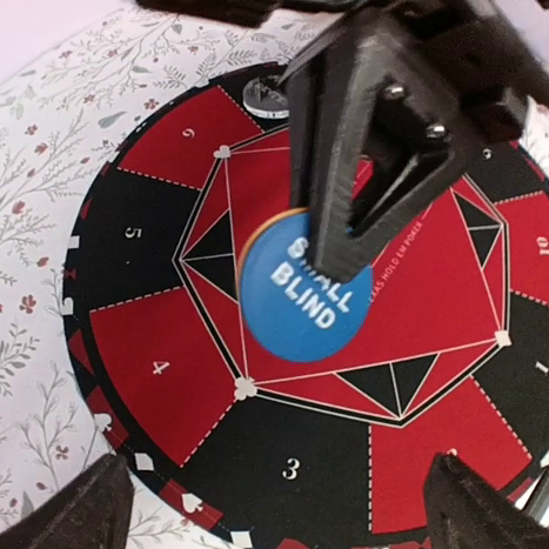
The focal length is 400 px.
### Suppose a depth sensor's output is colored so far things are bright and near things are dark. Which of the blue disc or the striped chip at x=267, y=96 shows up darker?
the blue disc

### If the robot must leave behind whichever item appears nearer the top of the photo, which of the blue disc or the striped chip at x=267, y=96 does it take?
the blue disc

